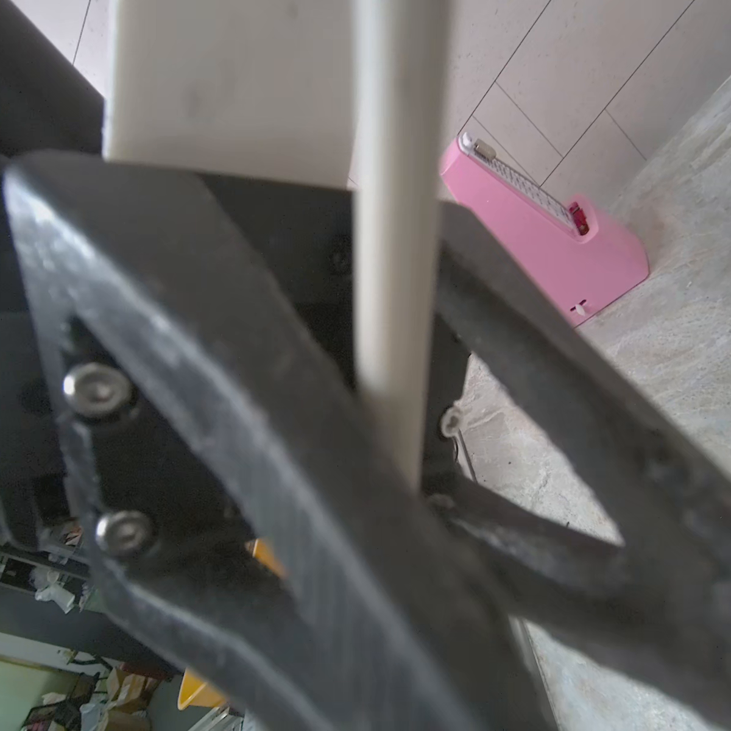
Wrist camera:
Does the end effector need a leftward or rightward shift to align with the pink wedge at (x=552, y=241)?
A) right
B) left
A
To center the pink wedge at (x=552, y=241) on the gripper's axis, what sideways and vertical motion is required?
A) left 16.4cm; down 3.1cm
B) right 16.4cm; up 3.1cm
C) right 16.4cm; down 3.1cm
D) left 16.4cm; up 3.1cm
B
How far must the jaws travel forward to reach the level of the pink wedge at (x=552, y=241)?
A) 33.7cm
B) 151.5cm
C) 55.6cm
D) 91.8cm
A
